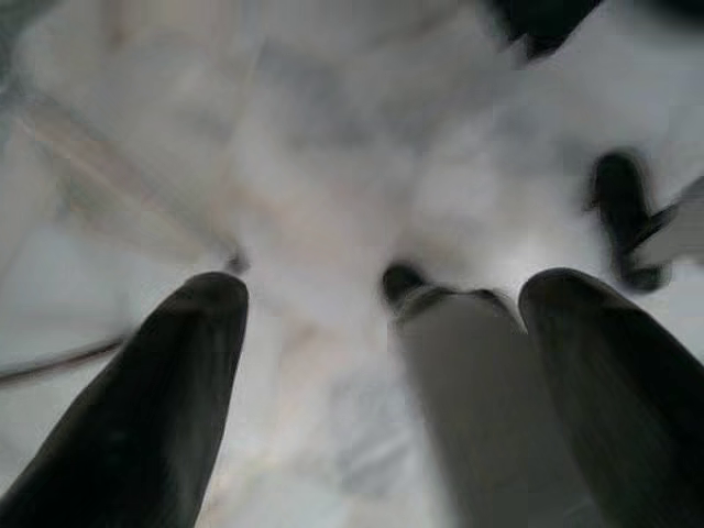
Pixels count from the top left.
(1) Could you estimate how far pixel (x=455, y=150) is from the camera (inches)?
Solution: 24.2
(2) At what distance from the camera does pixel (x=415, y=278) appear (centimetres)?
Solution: 61.8
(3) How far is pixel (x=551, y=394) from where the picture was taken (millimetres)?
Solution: 90
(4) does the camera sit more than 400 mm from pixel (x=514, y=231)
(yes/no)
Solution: Yes.
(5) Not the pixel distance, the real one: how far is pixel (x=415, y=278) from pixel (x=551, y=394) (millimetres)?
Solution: 529
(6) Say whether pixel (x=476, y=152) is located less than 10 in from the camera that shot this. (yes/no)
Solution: No.
